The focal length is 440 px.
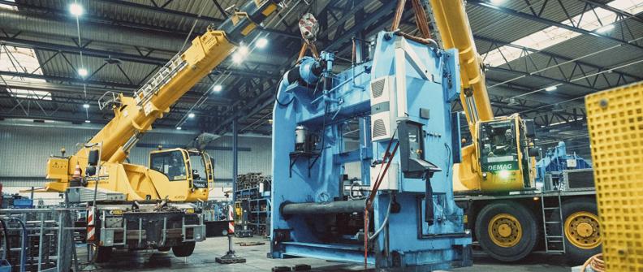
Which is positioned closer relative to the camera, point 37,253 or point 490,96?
point 37,253

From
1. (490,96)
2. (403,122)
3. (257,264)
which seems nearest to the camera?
(403,122)

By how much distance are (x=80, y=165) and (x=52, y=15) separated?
15.7 feet

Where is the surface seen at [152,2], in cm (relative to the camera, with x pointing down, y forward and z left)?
(-380, 1238, 480)

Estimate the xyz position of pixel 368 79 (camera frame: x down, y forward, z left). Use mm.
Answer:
(-742, 5777, -618)

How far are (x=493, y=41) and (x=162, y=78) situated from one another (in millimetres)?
11942

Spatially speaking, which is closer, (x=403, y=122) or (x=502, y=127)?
(x=403, y=122)

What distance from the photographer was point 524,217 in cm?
848

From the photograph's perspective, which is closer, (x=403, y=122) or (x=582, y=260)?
(x=403, y=122)

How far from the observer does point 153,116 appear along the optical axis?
1061 centimetres

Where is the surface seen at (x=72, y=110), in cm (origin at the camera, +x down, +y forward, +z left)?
(-159, 2669, 1522)

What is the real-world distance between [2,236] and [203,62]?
4.85m

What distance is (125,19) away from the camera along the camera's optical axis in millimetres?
13547

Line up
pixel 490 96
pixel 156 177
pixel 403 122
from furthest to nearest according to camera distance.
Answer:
1. pixel 490 96
2. pixel 156 177
3. pixel 403 122

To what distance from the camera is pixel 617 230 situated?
2383 millimetres

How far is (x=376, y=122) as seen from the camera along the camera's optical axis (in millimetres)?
4879

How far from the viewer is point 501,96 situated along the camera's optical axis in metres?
22.8

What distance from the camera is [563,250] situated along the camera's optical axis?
811cm

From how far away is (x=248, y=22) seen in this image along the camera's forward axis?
8.70m

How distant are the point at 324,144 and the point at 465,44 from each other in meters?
3.36

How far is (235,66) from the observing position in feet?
59.3

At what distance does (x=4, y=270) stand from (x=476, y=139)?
820 cm

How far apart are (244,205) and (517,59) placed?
534 inches
